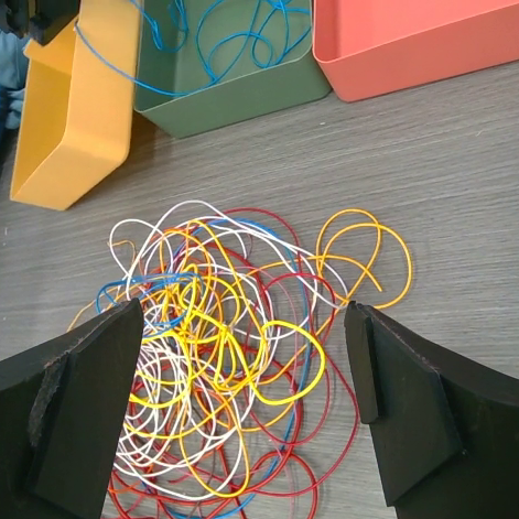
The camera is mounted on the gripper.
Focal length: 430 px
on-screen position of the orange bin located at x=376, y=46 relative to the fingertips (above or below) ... above
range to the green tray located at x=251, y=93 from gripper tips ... 27 centimetres
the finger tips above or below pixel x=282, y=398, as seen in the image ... above
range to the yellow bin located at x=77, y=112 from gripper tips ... 32 centimetres
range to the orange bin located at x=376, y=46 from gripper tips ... 24 centimetres
